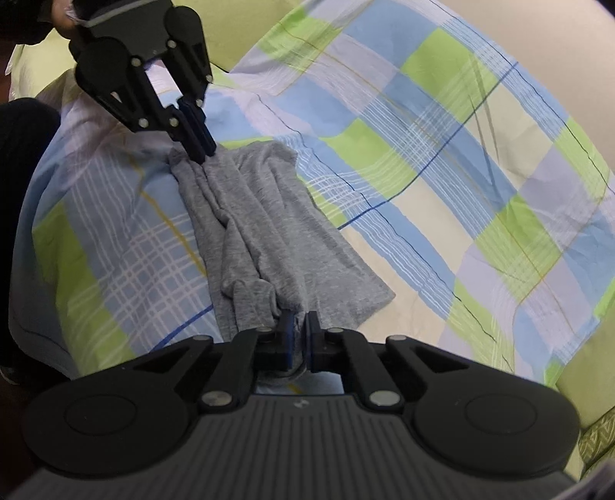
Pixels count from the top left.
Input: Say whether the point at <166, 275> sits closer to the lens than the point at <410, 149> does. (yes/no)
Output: Yes
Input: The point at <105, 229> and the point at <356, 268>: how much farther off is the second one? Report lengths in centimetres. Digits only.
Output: 10.4
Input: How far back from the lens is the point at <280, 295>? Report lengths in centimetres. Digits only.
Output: 17.5
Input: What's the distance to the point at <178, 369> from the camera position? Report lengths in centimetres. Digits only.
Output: 6.6
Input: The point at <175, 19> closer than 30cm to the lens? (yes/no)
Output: Yes
